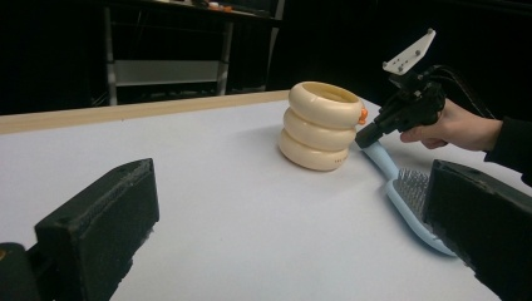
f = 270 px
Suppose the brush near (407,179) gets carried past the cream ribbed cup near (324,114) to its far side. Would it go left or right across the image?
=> Left
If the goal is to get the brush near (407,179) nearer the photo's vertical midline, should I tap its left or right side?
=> Right
